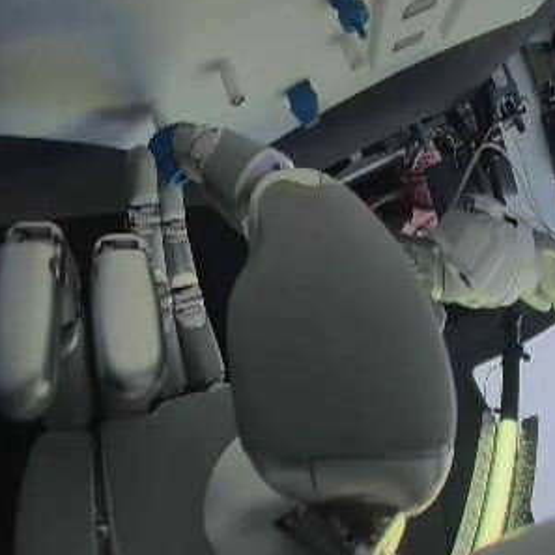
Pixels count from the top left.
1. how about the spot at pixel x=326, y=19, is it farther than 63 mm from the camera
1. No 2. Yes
2
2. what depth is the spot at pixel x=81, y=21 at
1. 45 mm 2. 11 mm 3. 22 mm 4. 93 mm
1
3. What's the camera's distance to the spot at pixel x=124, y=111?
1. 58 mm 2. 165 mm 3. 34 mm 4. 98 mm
4
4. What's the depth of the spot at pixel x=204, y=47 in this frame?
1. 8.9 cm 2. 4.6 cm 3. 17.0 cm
1
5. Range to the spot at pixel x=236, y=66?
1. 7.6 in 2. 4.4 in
2
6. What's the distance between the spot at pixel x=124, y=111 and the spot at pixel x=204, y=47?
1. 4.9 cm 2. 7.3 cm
1
